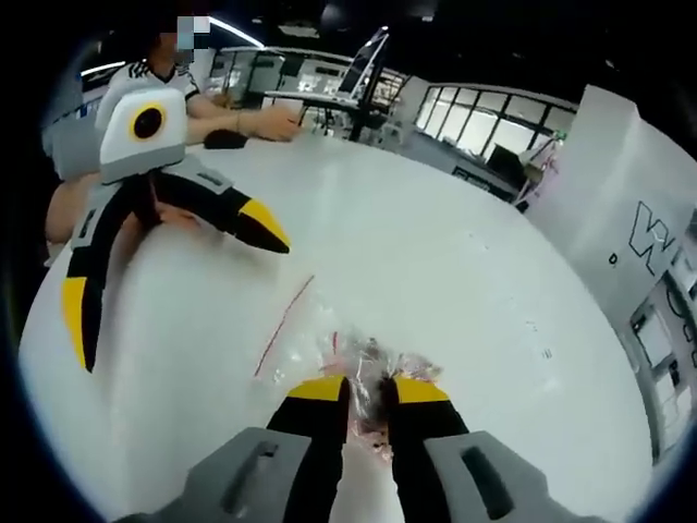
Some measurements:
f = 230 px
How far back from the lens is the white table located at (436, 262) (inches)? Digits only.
10.7
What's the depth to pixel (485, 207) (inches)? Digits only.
24.0
